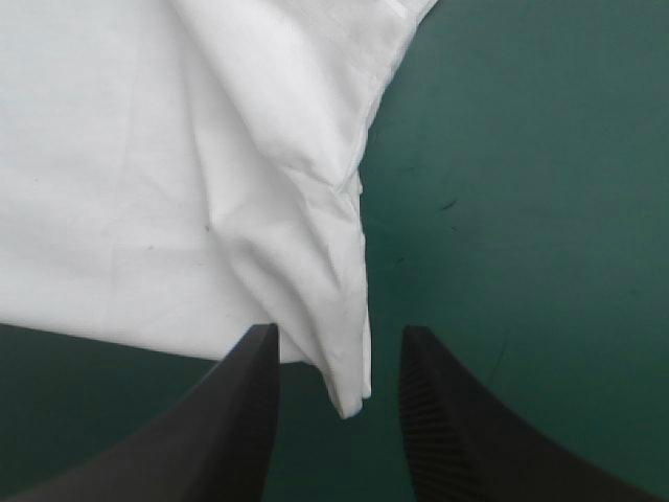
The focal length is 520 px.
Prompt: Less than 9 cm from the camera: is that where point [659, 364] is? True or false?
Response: false

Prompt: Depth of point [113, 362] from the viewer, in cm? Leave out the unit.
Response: 24.5

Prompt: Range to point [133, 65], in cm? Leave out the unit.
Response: 23.4

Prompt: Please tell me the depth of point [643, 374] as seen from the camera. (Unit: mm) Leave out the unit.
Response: 228

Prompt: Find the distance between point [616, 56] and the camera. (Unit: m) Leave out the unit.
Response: 0.219

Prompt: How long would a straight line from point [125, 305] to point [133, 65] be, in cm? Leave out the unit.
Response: 11.0

